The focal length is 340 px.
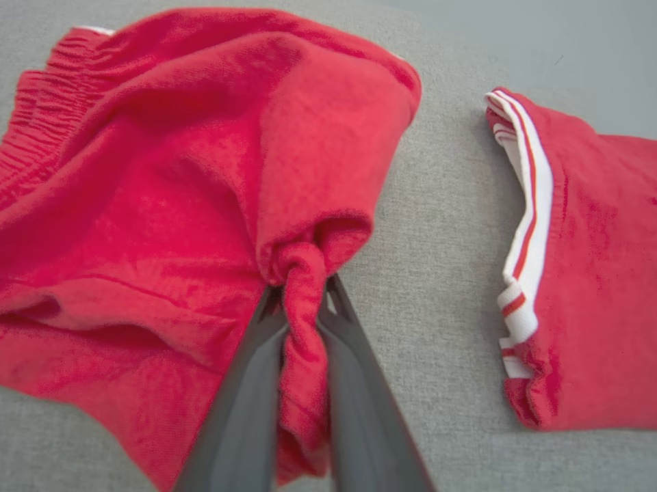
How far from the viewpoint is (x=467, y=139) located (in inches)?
8.87

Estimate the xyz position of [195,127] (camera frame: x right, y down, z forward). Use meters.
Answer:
(-0.051, -0.046, 0.127)

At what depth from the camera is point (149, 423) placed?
0.102 metres

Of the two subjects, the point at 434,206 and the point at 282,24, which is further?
the point at 434,206

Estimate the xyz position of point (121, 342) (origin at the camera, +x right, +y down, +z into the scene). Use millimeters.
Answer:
(-74, 35, 114)

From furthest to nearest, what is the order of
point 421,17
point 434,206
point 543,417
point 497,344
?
point 421,17 → point 434,206 → point 497,344 → point 543,417

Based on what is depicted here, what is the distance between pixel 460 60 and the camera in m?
0.295

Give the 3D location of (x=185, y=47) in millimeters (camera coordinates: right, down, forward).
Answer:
(-58, -82, 132)

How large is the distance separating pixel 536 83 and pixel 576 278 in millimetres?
228

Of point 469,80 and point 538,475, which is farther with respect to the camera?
point 469,80

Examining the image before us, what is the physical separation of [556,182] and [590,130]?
7.5cm

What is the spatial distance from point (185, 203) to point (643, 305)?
20.0cm

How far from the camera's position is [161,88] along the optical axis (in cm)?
11.9

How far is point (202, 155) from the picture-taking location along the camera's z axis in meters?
0.122

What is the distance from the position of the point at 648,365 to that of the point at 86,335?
222mm

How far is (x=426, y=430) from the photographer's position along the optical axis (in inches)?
5.24

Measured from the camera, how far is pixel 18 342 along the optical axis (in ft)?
0.351

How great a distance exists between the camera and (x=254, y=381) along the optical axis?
0.064m

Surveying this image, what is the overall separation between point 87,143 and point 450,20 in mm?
369

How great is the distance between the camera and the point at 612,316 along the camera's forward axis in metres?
0.154

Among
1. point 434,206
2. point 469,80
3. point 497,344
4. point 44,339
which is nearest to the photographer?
point 44,339

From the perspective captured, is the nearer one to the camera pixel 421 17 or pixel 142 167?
pixel 142 167

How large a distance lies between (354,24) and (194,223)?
25.5 centimetres
